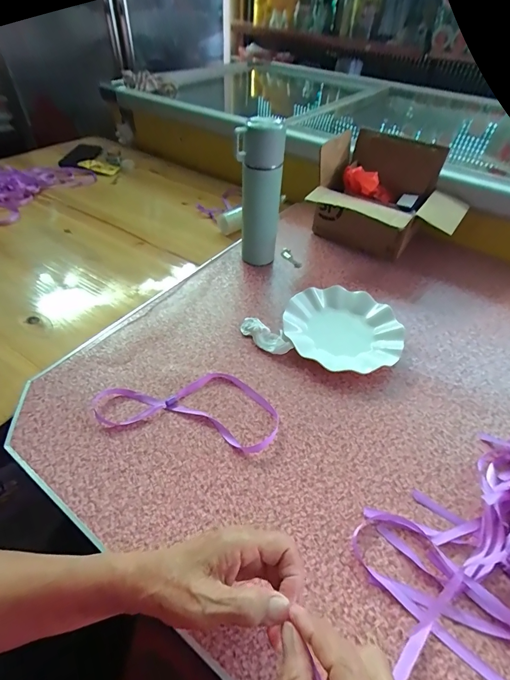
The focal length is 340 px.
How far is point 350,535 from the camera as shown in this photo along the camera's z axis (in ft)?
1.162

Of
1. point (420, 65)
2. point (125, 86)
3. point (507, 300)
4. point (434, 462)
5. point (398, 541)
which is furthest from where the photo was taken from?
point (420, 65)

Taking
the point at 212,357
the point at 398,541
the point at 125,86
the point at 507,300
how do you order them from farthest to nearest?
the point at 125,86 > the point at 507,300 > the point at 212,357 > the point at 398,541

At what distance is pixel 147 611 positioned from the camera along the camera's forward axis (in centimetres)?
25.0

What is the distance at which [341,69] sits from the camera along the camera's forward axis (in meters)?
1.672

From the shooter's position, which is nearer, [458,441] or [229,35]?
[458,441]

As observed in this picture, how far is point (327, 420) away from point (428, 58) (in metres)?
1.800

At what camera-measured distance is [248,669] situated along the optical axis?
0.922 feet

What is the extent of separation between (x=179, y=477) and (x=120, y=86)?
115.2cm

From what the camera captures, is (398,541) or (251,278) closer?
(398,541)

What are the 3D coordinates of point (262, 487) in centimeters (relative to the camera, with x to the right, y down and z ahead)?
(0.8, 16.6, 38.4)

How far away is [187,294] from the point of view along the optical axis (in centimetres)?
60.7

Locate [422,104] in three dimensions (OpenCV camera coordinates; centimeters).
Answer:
(76.6, -107.6, 156.0)

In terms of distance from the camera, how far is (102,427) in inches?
16.80

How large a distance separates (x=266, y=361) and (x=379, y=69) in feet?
5.825

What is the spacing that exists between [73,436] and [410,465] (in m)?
0.409

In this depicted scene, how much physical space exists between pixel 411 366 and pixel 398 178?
16.51 inches

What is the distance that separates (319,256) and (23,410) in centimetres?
56.5

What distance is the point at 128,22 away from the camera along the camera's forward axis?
1.118 metres

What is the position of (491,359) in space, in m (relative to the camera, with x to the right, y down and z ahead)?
(0.365, 0.031, 0.526)

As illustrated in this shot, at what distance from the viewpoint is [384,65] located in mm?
1572

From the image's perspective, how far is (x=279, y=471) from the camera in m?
0.397

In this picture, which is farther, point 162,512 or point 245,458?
point 245,458
